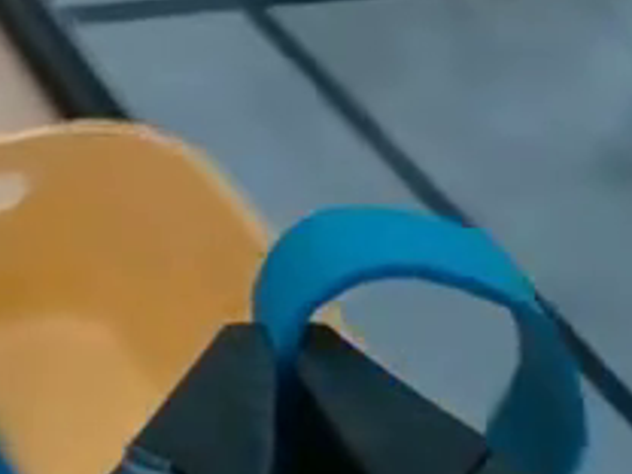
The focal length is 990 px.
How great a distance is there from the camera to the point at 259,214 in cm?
174.4

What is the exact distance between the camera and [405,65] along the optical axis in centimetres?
228.6

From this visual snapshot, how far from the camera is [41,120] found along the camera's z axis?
41.1cm

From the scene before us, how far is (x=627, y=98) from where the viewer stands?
2563 mm

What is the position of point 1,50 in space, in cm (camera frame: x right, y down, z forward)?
(-14.3, -8.5, 43.2)

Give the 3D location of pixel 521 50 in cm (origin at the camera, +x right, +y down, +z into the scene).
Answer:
(49.7, -46.7, 255.0)

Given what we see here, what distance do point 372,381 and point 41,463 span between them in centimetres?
23.2

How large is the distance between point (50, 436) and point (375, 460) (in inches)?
9.85

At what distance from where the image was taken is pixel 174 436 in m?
0.08

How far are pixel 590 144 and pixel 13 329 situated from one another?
2.15m

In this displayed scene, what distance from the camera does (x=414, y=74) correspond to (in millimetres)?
2280

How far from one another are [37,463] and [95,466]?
1.8 cm

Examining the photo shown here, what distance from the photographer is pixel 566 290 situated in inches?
75.17

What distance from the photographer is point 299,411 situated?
92mm

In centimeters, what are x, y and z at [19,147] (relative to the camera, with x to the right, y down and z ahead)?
(-8.7, -2.6, 28.0)

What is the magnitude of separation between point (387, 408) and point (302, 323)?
0.02 metres

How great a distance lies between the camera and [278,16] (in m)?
2.25
